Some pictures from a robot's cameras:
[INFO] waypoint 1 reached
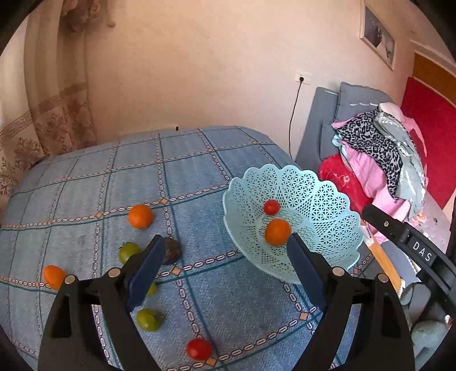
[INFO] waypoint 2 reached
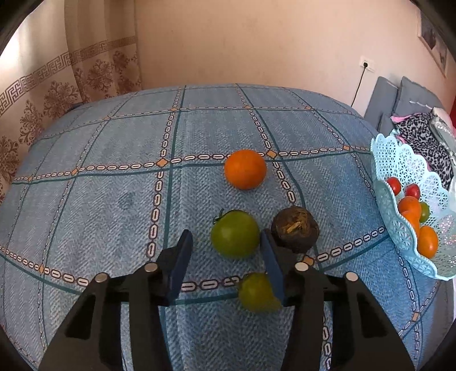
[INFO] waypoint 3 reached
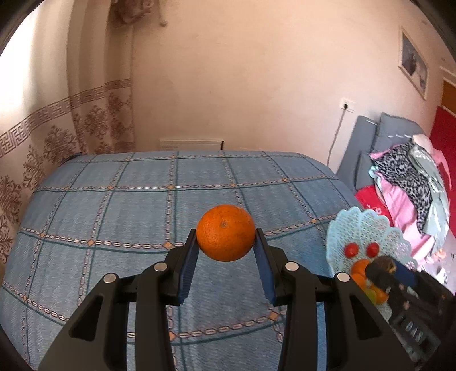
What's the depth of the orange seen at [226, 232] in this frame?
The orange seen at [226, 232] is at a depth of 4.1 inches.
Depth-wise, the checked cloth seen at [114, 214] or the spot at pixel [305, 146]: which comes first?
Of the checked cloth seen at [114, 214] and the spot at pixel [305, 146], nearest the camera position is the checked cloth seen at [114, 214].
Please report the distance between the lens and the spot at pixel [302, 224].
By my estimate, the spot at pixel [302, 224] is 11.4 inches from the camera.
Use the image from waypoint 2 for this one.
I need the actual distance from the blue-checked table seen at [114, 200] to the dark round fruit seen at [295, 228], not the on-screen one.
The Euclidean distance from the blue-checked table seen at [114, 200] to the dark round fruit seen at [295, 228] measures 6.5 inches.
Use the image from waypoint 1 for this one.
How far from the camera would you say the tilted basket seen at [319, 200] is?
By my estimate, the tilted basket seen at [319, 200] is 11.3 inches from the camera.
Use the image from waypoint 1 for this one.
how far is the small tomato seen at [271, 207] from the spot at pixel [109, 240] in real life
Measured in 3D, the distance from the spot at pixel [109, 240] to the small tomato seen at [271, 207] is 10.4 inches.
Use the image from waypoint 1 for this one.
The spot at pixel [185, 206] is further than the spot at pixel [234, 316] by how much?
Depth-wise, the spot at pixel [185, 206] exceeds the spot at pixel [234, 316] by 4.7 inches.
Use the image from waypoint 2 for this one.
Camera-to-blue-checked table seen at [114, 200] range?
The camera is separated from the blue-checked table seen at [114, 200] by 5.8 inches.
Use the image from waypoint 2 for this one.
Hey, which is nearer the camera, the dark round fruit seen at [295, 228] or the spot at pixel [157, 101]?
Of the spot at pixel [157, 101] and the dark round fruit seen at [295, 228], the one nearer the lens is the dark round fruit seen at [295, 228].
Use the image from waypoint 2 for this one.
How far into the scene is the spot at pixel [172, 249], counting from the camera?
By my estimate, the spot at pixel [172, 249] is 3.6 inches from the camera.
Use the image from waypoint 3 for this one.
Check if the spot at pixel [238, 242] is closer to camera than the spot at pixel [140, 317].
No
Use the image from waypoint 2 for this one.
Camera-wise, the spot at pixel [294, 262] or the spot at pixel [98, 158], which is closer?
Between the spot at pixel [98, 158] and the spot at pixel [294, 262], the nearer to the camera turns out to be the spot at pixel [294, 262].
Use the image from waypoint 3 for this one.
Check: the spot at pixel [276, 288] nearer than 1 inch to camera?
No
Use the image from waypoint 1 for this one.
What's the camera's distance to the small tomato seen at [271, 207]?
The camera is separated from the small tomato seen at [271, 207] by 10.8 inches.
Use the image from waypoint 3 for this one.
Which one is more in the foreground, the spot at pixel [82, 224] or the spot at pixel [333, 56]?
Comparing the spot at pixel [82, 224] with the spot at pixel [333, 56], the nearer to the camera is the spot at pixel [82, 224].
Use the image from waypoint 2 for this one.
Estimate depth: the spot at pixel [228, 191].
The spot at pixel [228, 191] appears at a camera distance of 6.5 inches.
